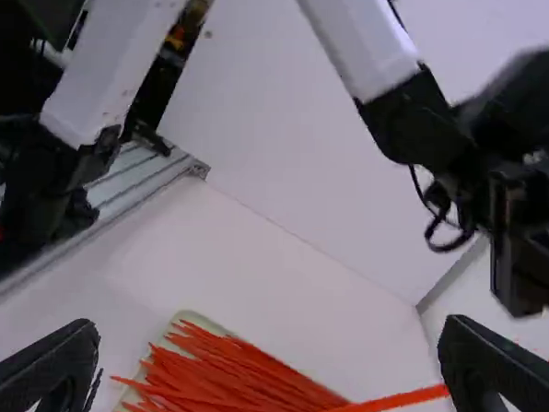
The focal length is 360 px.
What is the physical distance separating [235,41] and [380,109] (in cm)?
56.7

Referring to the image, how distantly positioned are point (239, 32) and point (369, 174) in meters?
0.405

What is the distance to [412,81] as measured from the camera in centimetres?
25.5

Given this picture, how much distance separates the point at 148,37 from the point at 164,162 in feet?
1.467

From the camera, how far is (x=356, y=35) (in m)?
0.258

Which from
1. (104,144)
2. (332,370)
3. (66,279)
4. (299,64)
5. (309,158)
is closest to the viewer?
(104,144)

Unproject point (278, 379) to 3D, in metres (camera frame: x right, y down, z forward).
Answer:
(0.005, 0.228, 0.474)

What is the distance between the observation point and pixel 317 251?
0.864 meters

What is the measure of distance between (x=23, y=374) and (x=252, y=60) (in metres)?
0.757

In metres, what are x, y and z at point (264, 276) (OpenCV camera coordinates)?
(-0.018, 0.129, 0.658)

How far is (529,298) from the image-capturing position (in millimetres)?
213

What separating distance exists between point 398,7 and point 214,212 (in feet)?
1.751

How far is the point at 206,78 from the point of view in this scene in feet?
2.534

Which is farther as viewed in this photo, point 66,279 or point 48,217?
point 66,279

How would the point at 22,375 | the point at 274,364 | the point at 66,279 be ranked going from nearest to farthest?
the point at 22,375 < the point at 66,279 < the point at 274,364

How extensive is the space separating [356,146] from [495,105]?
52.0 centimetres

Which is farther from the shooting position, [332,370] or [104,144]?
[332,370]

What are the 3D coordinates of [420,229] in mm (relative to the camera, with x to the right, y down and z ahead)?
(332, 54, 825)

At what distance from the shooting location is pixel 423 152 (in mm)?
267

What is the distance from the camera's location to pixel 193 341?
454 mm

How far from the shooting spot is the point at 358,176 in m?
0.800

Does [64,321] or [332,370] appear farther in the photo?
[332,370]

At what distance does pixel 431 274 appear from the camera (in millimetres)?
859
